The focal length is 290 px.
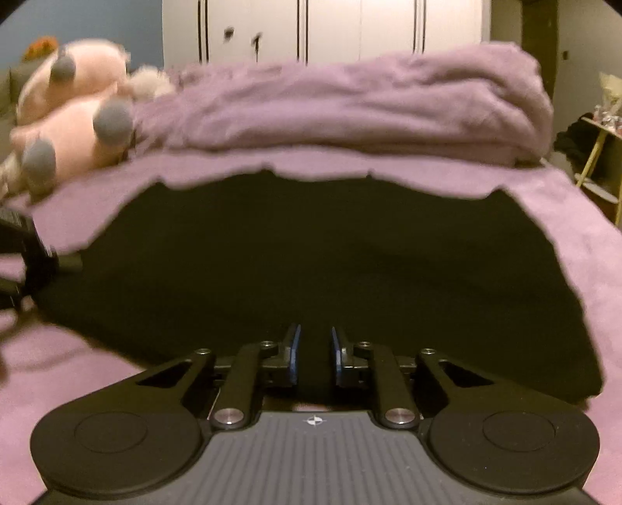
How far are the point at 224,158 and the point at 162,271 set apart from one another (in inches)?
13.38

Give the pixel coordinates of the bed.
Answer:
[582, 240]

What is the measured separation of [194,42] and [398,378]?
2506 millimetres

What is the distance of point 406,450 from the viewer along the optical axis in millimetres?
46

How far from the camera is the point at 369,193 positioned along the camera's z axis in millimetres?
283

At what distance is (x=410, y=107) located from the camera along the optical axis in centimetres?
43.8

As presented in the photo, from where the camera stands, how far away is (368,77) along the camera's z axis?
52.6 cm

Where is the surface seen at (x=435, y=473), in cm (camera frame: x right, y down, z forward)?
(2.2, 3.8, 3.8)

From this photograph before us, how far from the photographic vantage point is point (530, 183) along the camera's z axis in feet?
1.182

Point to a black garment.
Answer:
(311, 263)

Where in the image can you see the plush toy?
[73, 116]

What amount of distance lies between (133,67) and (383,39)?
5.949 ft

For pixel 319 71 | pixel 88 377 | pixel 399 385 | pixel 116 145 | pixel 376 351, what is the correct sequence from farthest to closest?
pixel 319 71
pixel 116 145
pixel 88 377
pixel 376 351
pixel 399 385

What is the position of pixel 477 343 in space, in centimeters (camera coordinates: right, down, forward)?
(9.7, 4.8, 14.7)

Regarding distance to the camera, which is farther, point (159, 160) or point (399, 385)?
point (159, 160)

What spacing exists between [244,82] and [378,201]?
0.509m

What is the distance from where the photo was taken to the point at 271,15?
4.760ft

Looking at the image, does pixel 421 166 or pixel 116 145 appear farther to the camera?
pixel 116 145

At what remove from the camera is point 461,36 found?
4.207ft

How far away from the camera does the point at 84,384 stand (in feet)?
0.392

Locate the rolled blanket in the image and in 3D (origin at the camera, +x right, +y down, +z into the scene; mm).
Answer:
(350, 112), at (66, -266, 463)
